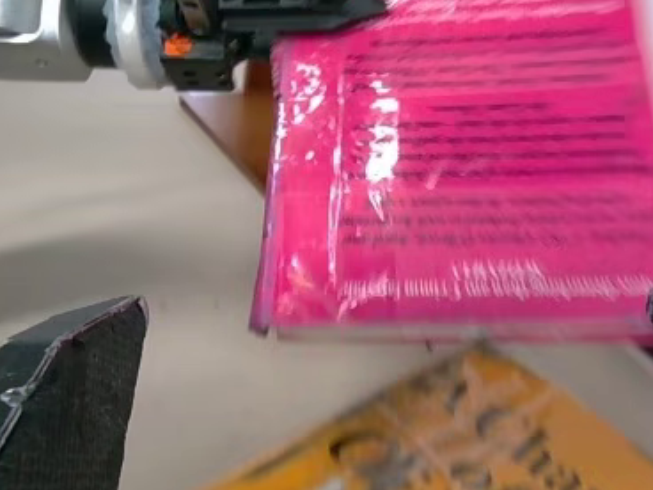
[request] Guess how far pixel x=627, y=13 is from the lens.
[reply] Pixel x=627, y=13 lies at roughly 273 millimetres from the camera.
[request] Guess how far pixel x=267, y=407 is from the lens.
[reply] Pixel x=267, y=407 lies at roughly 363 millimetres from the camera.
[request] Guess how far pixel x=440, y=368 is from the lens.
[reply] Pixel x=440, y=368 lies at roughly 378 millimetres from the camera.
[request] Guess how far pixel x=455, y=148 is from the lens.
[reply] Pixel x=455, y=148 lies at roughly 268 millimetres from the camera.
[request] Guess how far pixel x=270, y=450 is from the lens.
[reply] Pixel x=270, y=450 lies at roughly 343 millimetres from the camera.
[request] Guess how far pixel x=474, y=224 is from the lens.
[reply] Pixel x=474, y=224 lies at roughly 259 millimetres from the camera.
